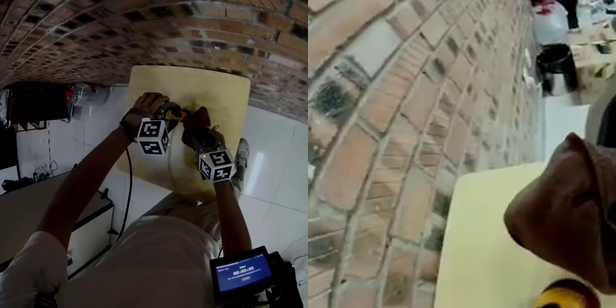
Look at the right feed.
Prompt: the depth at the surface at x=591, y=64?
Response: 1135 mm

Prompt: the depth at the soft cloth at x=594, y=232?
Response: 78 mm

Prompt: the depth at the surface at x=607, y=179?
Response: 82 mm

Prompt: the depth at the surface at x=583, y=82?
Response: 1226 mm

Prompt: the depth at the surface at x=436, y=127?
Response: 448 mm

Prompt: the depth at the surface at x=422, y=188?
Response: 378 mm

